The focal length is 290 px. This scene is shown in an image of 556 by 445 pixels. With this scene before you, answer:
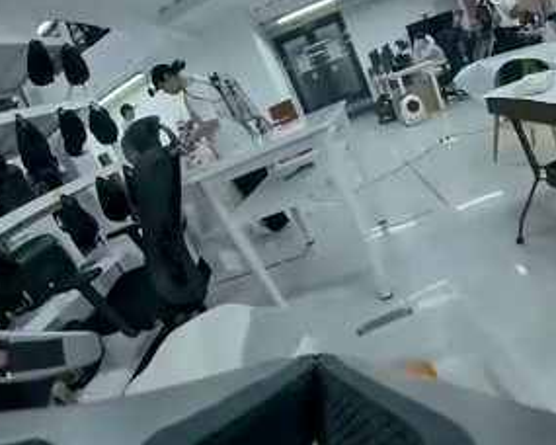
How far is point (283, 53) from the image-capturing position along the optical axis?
5421mm

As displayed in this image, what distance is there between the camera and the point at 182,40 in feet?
14.273

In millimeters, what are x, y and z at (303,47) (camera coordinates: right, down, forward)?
(432, -3475, 5322)

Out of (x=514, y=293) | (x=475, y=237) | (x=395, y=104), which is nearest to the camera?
(x=514, y=293)

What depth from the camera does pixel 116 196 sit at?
151.3cm

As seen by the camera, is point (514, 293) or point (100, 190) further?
point (100, 190)

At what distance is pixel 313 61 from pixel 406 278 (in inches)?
212.82

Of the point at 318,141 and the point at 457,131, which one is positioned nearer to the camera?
the point at 318,141

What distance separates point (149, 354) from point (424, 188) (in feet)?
6.589

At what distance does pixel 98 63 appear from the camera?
171.22 inches

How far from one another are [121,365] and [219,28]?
208.78 inches

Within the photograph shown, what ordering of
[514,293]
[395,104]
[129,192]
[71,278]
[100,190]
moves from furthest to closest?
[395,104] > [129,192] > [100,190] > [71,278] > [514,293]

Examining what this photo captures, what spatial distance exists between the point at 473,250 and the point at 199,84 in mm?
2087

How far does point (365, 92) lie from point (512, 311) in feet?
18.195

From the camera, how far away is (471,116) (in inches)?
116.59

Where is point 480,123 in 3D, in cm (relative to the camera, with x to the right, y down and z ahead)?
(211.5, -104.6, 256.9)

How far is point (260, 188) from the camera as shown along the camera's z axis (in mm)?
1439

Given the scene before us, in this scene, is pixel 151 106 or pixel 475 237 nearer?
pixel 475 237

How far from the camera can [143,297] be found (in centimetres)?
120.9

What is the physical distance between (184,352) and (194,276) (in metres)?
0.328

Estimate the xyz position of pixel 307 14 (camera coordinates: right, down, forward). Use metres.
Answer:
(0.475, -4.090, 5.048)

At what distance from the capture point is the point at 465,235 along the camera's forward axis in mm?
1289

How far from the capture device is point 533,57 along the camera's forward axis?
3.485 feet
